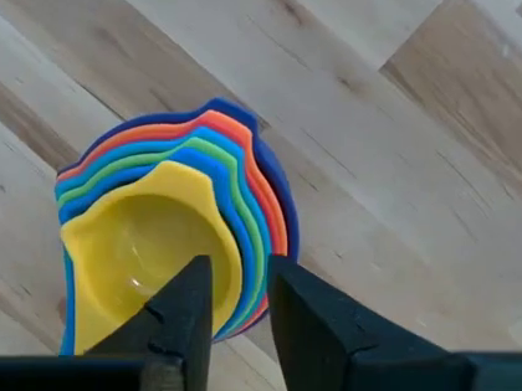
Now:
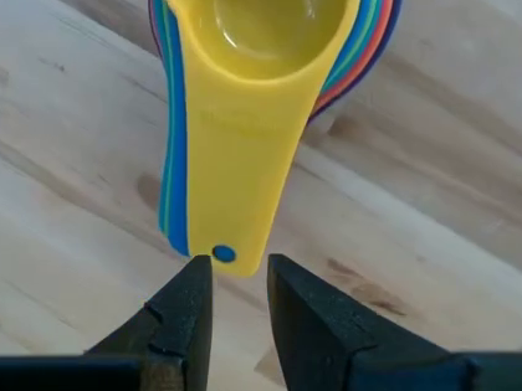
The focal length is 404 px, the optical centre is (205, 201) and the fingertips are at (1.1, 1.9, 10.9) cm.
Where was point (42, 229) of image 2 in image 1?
out of view
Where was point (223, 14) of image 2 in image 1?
[136, 243]
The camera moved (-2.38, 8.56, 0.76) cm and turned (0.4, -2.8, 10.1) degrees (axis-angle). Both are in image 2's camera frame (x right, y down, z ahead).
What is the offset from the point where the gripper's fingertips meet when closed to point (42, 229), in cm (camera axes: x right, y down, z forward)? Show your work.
Match in image 1: out of view, so can't triangulate
Depth ≈ 25.6 cm
Right of the camera = (x - centre x) * depth / focal length = (42 - 205) * 25.6 / 404 = -10.3 cm
Down from the camera = (y - centre y) * depth / focal length = (229 - 201) * 25.6 / 404 = 1.8 cm
From the fingertips = (right, down, depth) - fingertips = (-10.3, 1.8, 25.6) - (1.1, 1.9, 10.9) = (-11.4, -0.1, 14.7) cm
Would closing now pinch that exact spot? no
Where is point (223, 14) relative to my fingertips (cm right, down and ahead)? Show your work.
Match in image 1: (136, 243)
Lens distortion: small
With the camera's turn undone = (136, 243) rotated by (-0.4, 2.8, -10.1) degrees = (165, 255)
Shift in y = 255 - 14 = 241 px
Pixels from centre = 255 - 201 = 54 px
Depth = (focal length * move down - pixels from centre * move ahead) / shift = (404 * 8.56 - 54 * 0.76) / 241 = (3458.24 - 41.04) / 241 = 3417.2 / 241 = 14.2 cm
Right of the camera = (x - centre x) * depth / focal length = (223 - 205) * 14.2 / 404 = 0.6 cm
Down from the camera = (y - centre y) * depth / focal length = (14 - 201) * 14.2 / 404 = -6.6 cm
From the fingertips = (right, down, depth) - fingertips = (0.6, -6.6, 14.2) - (1.1, 1.9, 10.9) = (-0.5, -8.5, 3.3) cm
Would closing now pinch that exact spot? no
